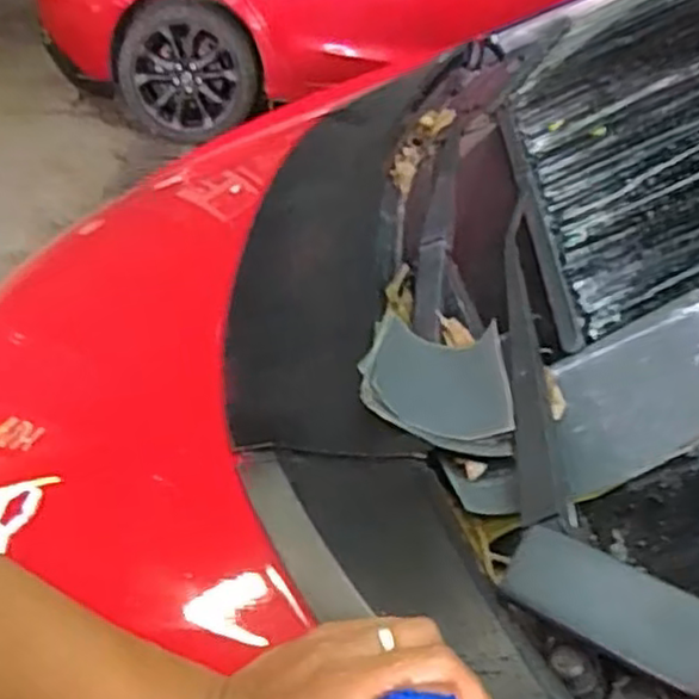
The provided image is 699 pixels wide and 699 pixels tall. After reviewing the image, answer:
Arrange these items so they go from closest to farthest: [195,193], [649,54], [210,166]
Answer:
[649,54] → [210,166] → [195,193]

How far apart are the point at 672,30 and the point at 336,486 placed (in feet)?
2.903

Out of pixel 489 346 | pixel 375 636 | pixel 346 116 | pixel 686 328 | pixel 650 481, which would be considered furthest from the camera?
pixel 346 116

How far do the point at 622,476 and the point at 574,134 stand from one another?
0.569m

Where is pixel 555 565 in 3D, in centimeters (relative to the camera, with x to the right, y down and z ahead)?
(10.8, 11.4, 43.7)

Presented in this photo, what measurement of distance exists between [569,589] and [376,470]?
0.560ft

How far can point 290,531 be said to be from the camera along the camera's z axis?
1.807 ft

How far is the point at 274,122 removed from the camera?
1.464m

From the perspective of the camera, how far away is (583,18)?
4.653ft

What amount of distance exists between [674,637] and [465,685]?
123mm

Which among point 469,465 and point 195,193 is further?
point 195,193

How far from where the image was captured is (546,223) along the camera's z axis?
84.8 centimetres

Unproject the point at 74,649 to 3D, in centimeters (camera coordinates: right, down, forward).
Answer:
(-11.7, 12.7, 34.3)

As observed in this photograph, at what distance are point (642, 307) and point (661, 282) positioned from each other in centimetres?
3.0

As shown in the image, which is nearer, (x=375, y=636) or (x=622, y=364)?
(x=375, y=636)

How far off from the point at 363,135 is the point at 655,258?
22.20 inches

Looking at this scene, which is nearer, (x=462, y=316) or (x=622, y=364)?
(x=622, y=364)

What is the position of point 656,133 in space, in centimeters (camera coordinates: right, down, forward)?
(31.8, -22.4, 88.8)

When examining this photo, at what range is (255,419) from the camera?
624 millimetres

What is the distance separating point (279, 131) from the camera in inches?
58.13

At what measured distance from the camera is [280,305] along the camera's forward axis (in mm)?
771

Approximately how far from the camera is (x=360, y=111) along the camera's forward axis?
4.090 ft

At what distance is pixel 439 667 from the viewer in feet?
1.164
